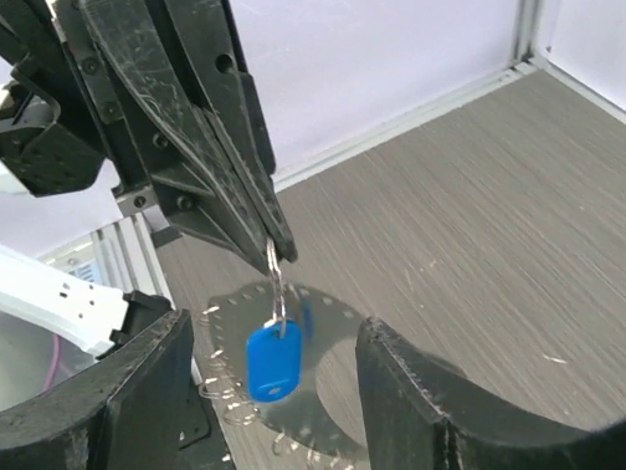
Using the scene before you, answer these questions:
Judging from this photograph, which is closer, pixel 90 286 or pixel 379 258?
pixel 90 286

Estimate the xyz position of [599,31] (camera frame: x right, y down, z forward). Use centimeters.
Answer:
(42.9, -30.4, 84.1)

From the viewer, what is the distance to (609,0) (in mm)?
804

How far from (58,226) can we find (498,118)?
2.348ft

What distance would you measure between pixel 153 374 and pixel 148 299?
50.4cm

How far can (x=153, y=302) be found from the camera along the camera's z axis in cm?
58.3

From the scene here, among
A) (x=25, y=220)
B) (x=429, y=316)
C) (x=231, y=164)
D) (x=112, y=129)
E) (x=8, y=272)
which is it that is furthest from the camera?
(x=25, y=220)

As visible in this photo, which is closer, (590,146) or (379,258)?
(379,258)

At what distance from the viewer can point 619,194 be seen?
0.742m

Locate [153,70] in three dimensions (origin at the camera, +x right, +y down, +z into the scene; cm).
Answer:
(-6.0, -6.2, 20.2)

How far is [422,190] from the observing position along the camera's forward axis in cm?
80.1

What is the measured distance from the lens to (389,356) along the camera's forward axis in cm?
10.8

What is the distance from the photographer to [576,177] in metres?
0.772

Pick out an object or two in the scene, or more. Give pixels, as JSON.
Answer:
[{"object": "keyring", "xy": [273, 363]}]

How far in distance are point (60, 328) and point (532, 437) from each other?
54.9cm

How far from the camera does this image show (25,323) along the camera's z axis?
76.6 centimetres

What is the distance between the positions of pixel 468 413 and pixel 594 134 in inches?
33.56

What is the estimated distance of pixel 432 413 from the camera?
7.8 centimetres
